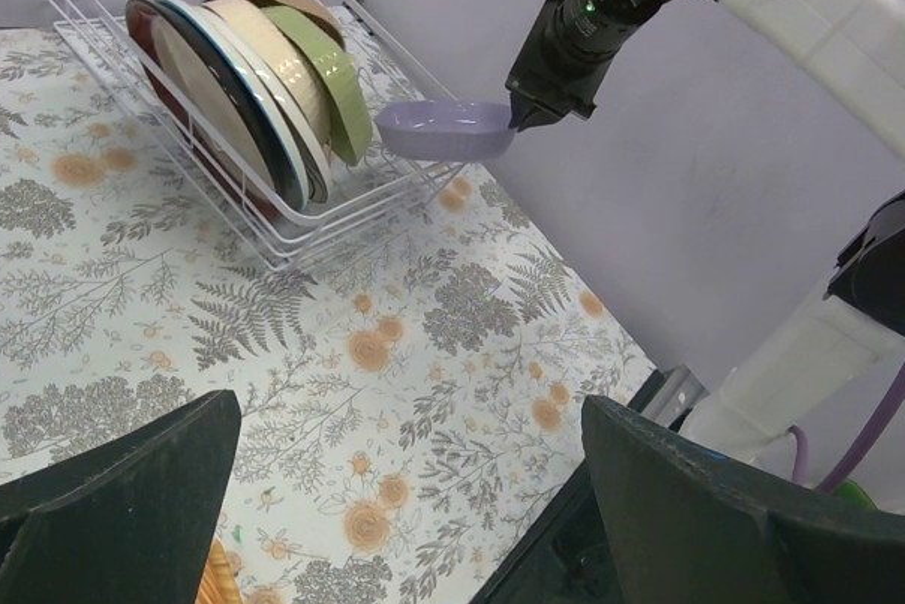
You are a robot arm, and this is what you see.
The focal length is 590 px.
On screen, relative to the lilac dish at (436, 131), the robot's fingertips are lower.
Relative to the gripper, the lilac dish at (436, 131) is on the right.
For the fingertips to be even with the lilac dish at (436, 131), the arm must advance 0.41 m.
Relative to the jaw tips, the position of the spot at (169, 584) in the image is lower.
